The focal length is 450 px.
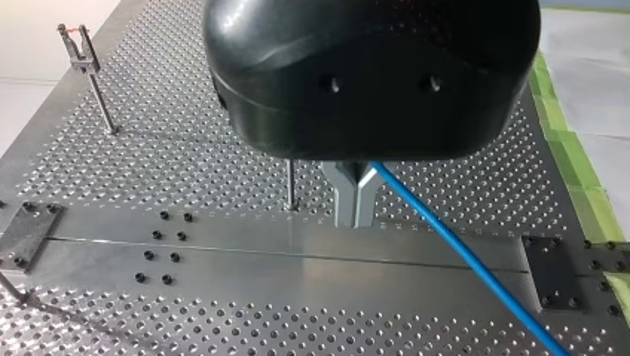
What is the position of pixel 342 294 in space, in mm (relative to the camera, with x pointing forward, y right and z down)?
(510, 25, 116)

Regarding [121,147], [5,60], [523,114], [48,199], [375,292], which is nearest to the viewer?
[375,292]

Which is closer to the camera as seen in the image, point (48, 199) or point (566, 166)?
point (48, 199)

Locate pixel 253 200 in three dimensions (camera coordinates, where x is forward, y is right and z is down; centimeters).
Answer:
(59.8, -8.9, 1.2)

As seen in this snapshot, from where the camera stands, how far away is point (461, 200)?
60.6 centimetres

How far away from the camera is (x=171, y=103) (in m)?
0.728

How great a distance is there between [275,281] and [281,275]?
0.40 inches

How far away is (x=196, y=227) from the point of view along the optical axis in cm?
56.5

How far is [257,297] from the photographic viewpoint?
0.504 metres

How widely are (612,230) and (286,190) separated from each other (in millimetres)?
429

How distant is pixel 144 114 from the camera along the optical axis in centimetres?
70.7

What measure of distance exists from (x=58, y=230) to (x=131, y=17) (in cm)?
53.6

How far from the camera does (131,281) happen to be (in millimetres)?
511

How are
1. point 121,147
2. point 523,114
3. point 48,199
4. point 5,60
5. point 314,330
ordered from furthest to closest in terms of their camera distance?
1. point 5,60
2. point 523,114
3. point 121,147
4. point 48,199
5. point 314,330

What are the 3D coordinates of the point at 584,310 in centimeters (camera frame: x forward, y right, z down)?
(50.5, 29.5, 13.3)

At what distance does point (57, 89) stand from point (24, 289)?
0.382 meters

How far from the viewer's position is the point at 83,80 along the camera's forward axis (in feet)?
2.496

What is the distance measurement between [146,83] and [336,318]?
1.704 ft

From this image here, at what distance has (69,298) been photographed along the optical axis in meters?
0.495

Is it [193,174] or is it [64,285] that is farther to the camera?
[193,174]

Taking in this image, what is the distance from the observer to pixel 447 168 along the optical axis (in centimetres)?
64.7

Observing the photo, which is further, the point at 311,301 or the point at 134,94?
the point at 134,94

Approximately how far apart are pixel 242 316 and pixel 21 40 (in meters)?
1.746
